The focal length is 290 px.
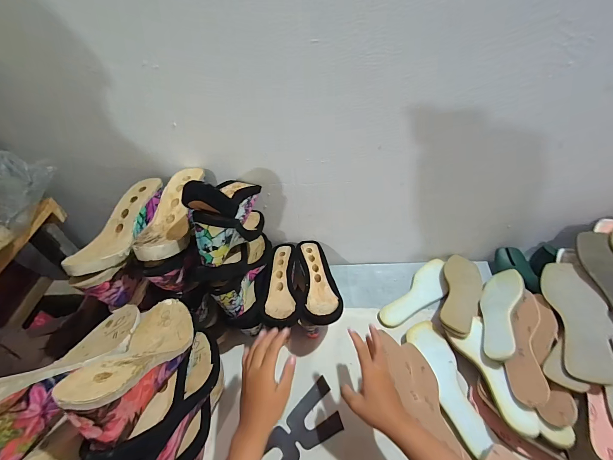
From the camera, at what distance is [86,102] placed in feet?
1.711

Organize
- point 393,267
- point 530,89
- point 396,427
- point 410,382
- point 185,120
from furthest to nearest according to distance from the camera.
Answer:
point 393,267 > point 185,120 > point 410,382 > point 530,89 > point 396,427

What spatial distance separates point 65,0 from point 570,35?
71.9cm

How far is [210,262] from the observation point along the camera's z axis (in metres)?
0.450

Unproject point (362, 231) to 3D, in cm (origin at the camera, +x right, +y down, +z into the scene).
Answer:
(14.0, 0.3, 72.6)

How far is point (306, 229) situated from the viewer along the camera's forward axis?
2.364 ft

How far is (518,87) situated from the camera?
1.528ft

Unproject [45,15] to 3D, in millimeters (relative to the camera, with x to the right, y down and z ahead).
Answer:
(-382, -313, 427)

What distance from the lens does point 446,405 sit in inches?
20.75

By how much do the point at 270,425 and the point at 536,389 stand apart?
42.8 centimetres

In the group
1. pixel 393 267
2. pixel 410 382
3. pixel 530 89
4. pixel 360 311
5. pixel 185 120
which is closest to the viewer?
pixel 530 89

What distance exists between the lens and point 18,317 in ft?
2.270

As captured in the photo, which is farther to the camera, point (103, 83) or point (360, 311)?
point (360, 311)

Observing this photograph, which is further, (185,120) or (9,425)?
(185,120)

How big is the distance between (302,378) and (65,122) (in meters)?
0.669

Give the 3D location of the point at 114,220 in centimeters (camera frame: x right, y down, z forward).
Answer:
(-34.5, -1.7, 52.3)

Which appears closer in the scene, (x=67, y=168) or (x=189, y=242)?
(x=189, y=242)

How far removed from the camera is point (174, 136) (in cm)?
59.9

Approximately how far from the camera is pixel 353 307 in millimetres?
690

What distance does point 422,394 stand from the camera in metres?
0.534

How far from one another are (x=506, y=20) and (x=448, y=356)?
56.9cm

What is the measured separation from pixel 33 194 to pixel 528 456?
94.2 cm

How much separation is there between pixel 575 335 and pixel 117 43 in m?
0.932
